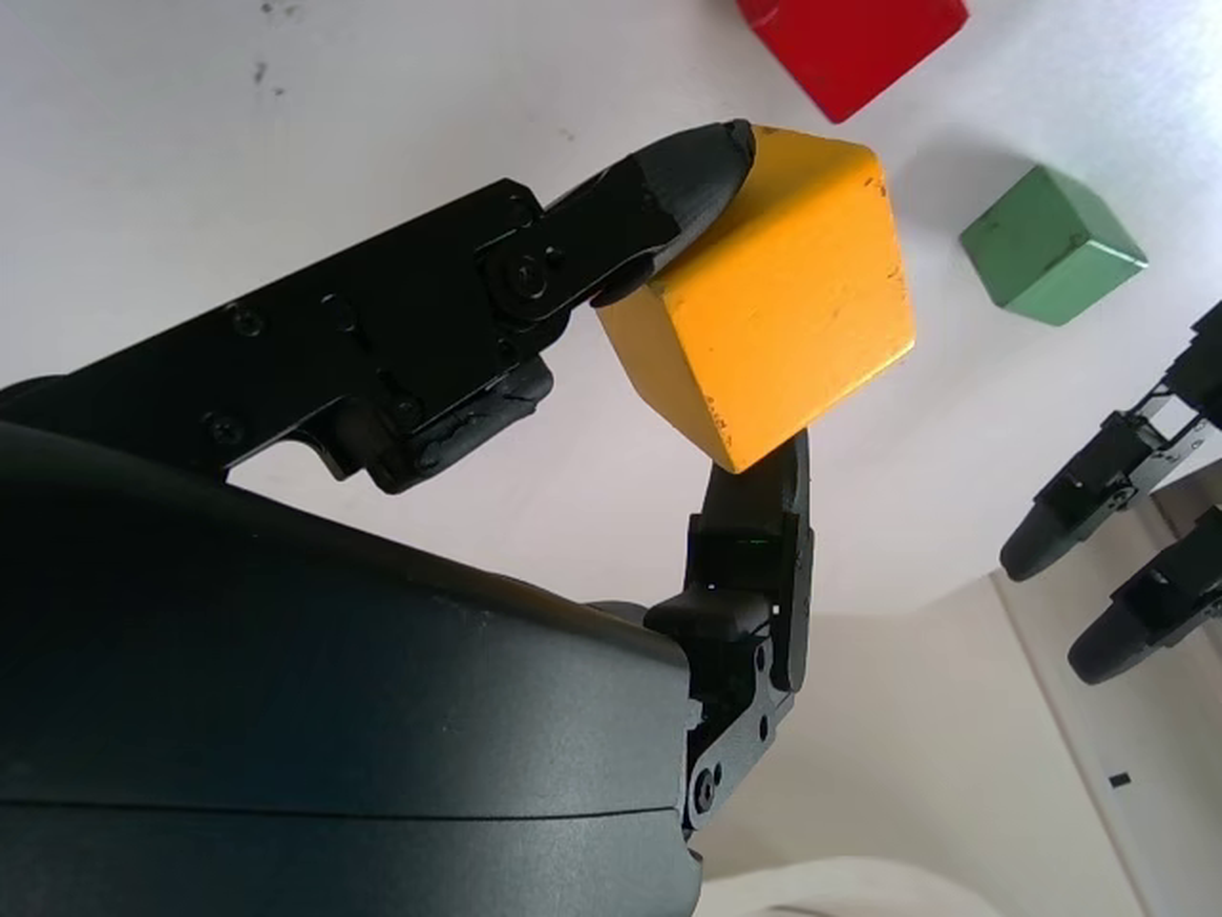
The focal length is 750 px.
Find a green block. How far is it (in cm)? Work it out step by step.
Location: (1051, 249)
Edges: (989, 295), (1105, 205)
Size in pixels = √((1105 - 989)² + (295 - 205)²) = 147 px
Physical size ≈ 6.3 cm
Depth = focal length × physical size / size in pixels = 750 × 6.3 / 147 = 32.1 cm
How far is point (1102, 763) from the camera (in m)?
1.024
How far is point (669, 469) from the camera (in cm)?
48.1
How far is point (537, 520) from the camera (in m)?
0.503
